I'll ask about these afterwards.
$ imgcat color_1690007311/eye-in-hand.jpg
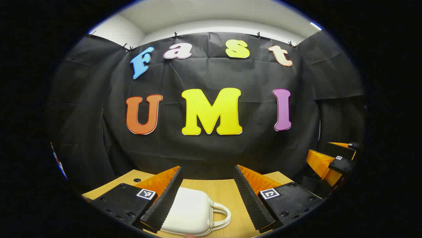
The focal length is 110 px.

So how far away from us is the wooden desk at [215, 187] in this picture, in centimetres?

46.7

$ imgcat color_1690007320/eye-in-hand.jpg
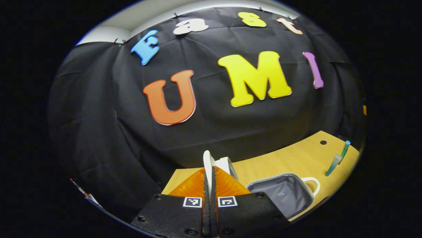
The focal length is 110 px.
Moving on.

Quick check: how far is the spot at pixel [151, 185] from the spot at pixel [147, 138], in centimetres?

37.0

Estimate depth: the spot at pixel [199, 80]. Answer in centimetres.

48.3

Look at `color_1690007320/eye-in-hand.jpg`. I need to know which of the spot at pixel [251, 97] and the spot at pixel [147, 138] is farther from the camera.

spot at pixel [147, 138]

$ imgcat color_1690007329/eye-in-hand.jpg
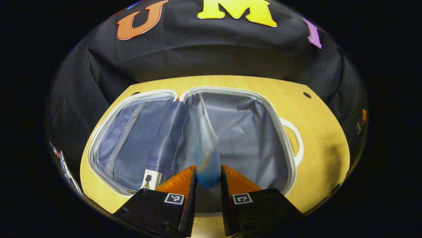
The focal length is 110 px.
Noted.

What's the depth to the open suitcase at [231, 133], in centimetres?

23.6

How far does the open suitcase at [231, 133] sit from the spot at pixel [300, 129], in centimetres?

22.6

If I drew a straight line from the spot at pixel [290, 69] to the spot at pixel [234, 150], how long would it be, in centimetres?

55.6

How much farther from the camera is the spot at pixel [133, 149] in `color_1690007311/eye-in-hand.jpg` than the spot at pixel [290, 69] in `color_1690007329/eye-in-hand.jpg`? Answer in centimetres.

17.1

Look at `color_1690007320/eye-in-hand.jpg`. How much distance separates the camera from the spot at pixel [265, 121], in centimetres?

48.9

